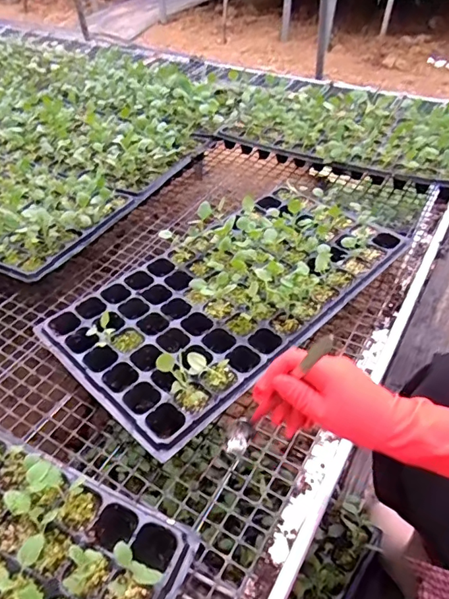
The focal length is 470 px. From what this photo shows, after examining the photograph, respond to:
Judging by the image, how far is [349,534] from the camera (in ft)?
2.577

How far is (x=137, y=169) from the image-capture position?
93.1cm

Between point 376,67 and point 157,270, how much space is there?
216.9 centimetres

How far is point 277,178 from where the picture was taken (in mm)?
1073

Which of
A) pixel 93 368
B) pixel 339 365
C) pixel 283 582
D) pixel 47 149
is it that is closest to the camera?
pixel 339 365

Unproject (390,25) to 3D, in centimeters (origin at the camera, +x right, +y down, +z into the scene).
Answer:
(85.8, -141.5, 245.0)

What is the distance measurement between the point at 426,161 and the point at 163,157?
1.681 feet

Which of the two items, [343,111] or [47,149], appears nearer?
[47,149]

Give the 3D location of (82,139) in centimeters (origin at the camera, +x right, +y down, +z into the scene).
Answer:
(-30.1, -34.0, 99.6)

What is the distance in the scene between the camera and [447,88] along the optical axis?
2.429 metres

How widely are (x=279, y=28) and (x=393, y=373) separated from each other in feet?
6.811

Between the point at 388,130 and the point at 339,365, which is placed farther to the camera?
the point at 388,130

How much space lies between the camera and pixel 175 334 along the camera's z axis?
636mm

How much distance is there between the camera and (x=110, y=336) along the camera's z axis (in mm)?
614

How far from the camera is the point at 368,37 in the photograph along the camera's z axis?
2498mm

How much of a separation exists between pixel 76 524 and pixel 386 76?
98.72 inches

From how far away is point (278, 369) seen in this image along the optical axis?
0.413 meters

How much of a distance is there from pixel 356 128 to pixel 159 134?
1.374 feet

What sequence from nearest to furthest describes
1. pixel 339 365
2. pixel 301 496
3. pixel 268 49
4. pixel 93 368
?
pixel 339 365
pixel 301 496
pixel 93 368
pixel 268 49

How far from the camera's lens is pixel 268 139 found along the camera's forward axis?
102.3 cm

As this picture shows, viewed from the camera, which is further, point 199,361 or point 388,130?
point 388,130

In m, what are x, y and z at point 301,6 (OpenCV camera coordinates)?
(0.389, -1.481, 2.388)

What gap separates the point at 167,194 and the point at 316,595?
752 mm
